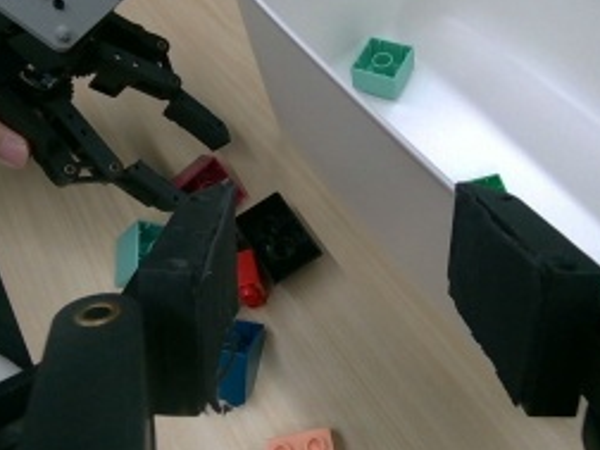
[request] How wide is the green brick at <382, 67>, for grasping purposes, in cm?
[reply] About 3.7 centimeters, judging by the image.
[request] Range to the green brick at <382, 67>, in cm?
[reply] About 33.4 centimeters from the camera.
